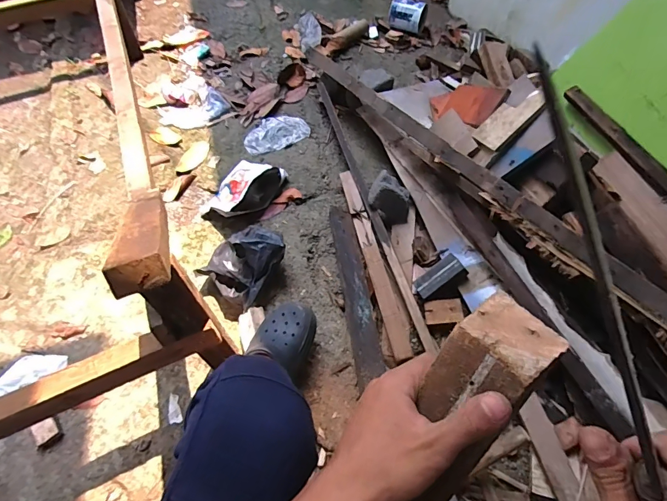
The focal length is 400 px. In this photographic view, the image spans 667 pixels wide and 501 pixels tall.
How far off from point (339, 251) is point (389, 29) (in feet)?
3.55

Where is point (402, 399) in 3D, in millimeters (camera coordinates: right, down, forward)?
(50, 107, 288)

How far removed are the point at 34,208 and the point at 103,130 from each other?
0.35 meters

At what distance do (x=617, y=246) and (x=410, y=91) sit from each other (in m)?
0.79

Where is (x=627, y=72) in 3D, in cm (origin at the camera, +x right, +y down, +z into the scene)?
(68.1, -41.2, 90.1)

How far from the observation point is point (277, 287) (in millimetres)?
1016

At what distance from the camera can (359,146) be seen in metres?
1.28

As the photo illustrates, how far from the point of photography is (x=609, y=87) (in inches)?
36.43

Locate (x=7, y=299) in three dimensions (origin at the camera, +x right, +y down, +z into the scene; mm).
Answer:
(-813, 122, 1026)

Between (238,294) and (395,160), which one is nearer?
(238,294)

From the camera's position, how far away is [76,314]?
3.233ft

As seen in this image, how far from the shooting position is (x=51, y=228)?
3.759 feet

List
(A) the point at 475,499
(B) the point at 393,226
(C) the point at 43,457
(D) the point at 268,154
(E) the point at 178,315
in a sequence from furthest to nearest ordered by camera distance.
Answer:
(D) the point at 268,154
(B) the point at 393,226
(C) the point at 43,457
(A) the point at 475,499
(E) the point at 178,315

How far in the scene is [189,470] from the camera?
12.33 inches

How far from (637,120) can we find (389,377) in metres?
0.94

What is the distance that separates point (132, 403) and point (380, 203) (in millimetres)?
728

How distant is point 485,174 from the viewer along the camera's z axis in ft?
3.01

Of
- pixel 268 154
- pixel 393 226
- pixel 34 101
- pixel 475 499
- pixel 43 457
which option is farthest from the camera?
pixel 34 101

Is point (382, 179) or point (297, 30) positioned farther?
point (297, 30)

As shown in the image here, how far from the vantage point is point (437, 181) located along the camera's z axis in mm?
1056

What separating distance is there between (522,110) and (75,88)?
1511 mm

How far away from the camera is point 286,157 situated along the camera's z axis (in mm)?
1274

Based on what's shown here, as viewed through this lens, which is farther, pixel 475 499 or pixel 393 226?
pixel 393 226
